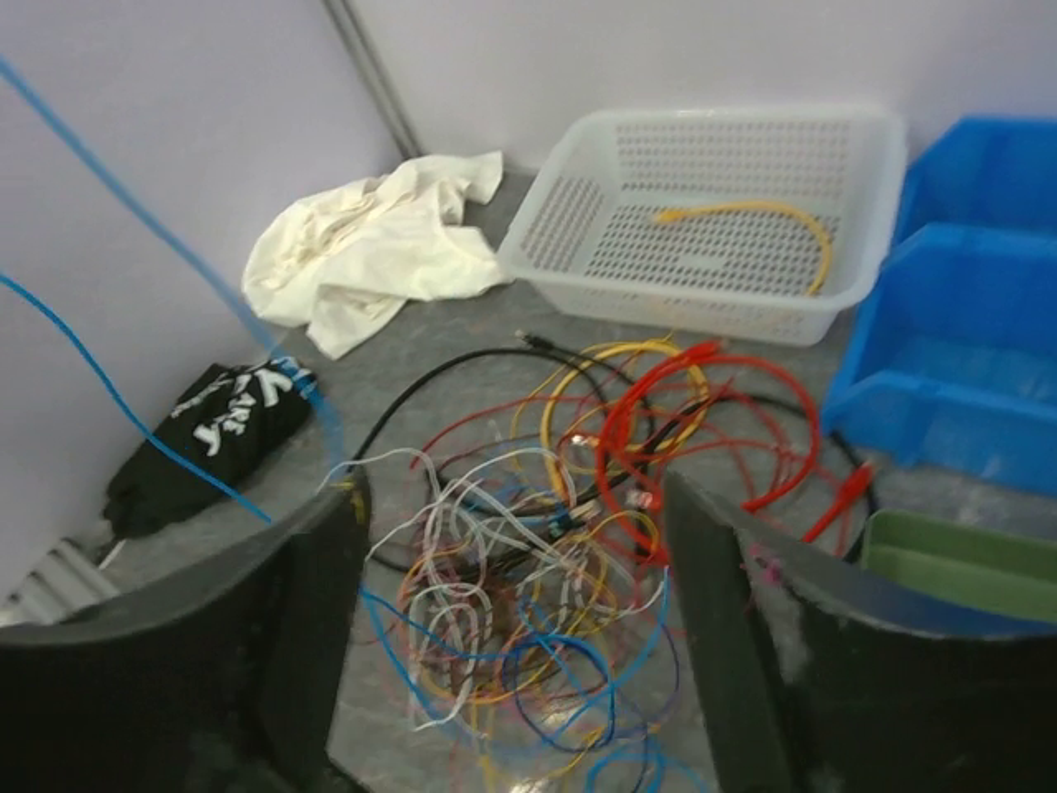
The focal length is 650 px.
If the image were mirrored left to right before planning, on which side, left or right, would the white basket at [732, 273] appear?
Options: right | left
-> left
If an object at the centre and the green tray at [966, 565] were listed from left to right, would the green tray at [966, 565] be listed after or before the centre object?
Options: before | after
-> after
